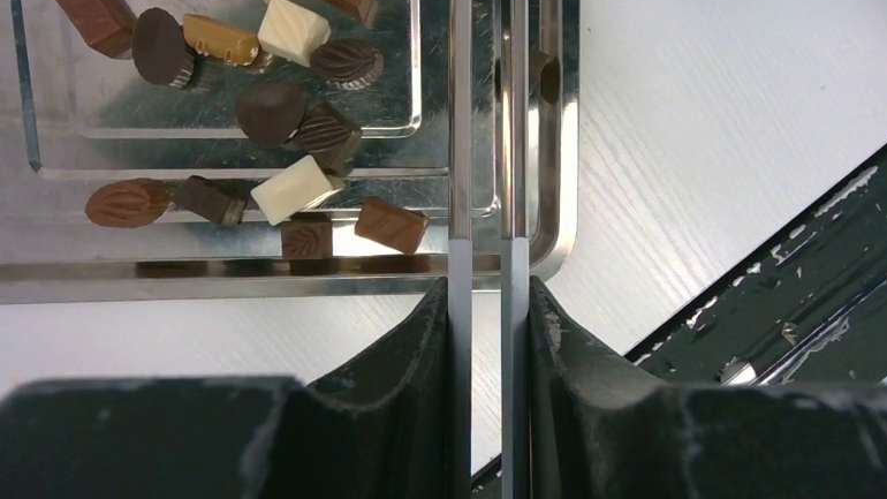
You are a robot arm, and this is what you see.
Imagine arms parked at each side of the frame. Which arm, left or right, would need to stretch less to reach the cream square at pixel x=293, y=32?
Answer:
Left
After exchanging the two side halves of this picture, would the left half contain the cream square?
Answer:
No
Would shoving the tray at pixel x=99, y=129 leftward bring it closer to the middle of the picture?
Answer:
No
